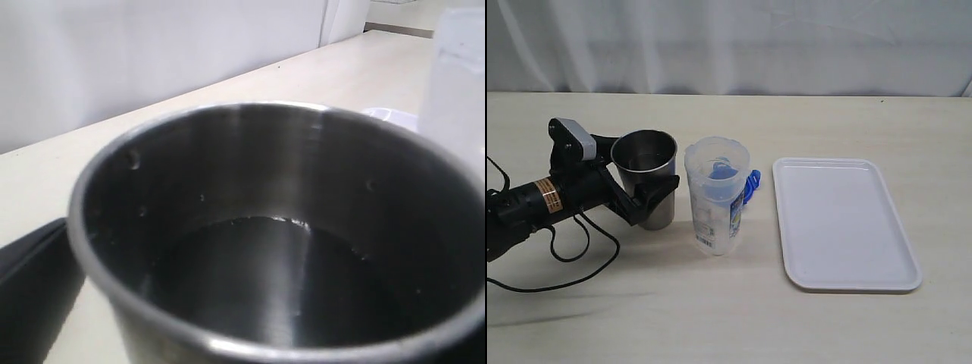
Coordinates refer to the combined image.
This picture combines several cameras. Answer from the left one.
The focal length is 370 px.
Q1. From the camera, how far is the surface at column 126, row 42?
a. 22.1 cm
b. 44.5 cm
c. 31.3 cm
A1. b. 44.5 cm

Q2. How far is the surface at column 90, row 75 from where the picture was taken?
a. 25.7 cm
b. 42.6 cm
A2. b. 42.6 cm

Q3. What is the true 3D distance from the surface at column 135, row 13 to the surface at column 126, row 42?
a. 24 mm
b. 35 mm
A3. b. 35 mm

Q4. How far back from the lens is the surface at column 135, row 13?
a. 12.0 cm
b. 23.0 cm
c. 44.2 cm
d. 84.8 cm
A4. c. 44.2 cm

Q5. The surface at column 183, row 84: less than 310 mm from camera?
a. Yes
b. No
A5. b. No

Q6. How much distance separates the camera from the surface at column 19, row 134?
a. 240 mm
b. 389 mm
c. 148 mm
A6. b. 389 mm

